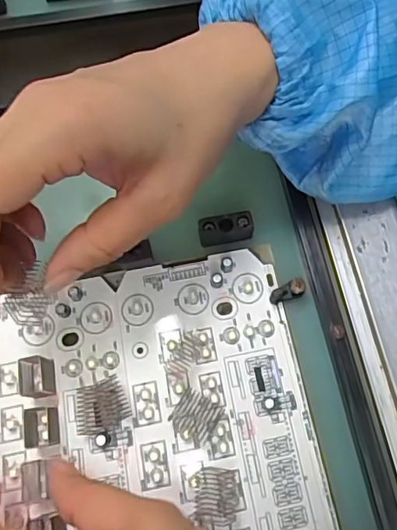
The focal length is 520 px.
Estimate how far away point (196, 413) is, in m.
0.258
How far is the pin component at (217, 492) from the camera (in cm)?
24.7
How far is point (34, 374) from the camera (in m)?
0.263
